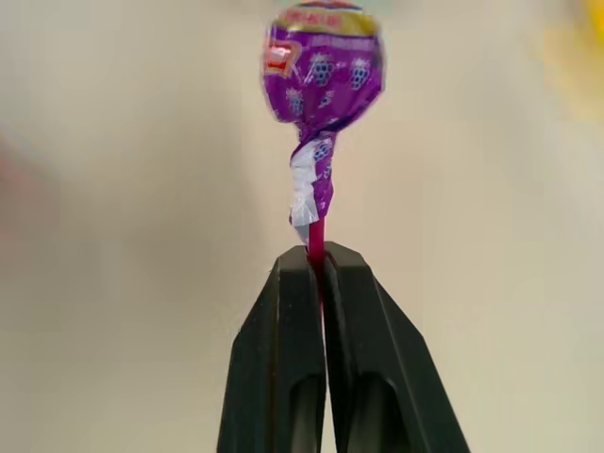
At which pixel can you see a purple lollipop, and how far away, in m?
[324, 62], 0.087 m

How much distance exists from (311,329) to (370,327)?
0.034 ft

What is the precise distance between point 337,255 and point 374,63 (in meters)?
0.048

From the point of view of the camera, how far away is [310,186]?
90mm

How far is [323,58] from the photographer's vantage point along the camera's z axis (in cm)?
8.7

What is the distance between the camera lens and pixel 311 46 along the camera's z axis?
87 mm

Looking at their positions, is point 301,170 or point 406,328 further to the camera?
point 301,170

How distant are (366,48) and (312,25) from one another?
14 millimetres

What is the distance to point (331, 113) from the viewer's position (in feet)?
0.294

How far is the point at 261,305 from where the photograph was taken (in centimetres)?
7.1

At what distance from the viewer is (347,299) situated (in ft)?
0.228

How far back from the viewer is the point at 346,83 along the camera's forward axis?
0.089m

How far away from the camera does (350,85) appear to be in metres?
0.089

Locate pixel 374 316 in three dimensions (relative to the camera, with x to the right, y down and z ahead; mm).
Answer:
(14, 16, 67)

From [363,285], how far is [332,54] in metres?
0.054

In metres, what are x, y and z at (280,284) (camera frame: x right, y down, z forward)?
(-0.003, 0.011, 0.073)

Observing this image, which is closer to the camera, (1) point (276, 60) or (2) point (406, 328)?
(2) point (406, 328)
